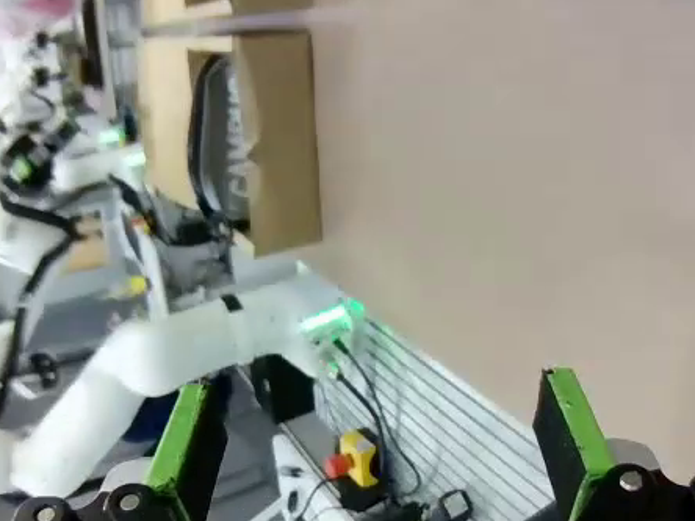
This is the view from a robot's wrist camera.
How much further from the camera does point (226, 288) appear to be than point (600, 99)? 2330 millimetres
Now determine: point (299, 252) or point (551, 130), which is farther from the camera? point (299, 252)
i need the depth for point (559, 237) 361 millimetres
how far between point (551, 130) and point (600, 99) 44 millimetres
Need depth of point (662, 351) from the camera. 306 millimetres
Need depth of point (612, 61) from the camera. 287 millimetres
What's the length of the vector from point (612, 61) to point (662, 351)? 173 millimetres
